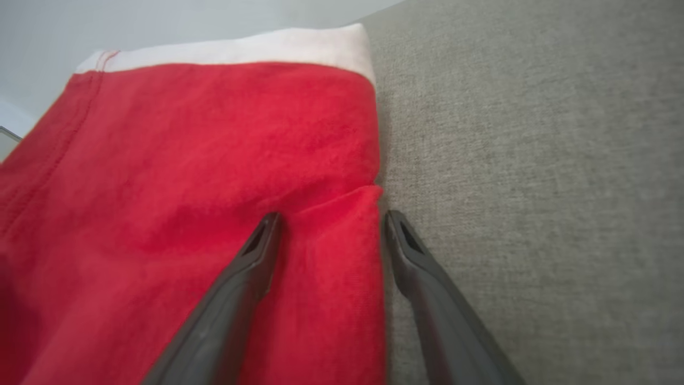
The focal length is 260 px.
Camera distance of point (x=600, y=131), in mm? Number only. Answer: 82
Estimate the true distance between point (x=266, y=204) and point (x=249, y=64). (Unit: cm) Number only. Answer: 7.2
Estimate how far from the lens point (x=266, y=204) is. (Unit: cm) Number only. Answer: 10.1
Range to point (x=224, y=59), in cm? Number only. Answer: 13.0
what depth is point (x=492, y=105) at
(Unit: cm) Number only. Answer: 10.4
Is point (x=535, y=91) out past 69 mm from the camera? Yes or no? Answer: Yes
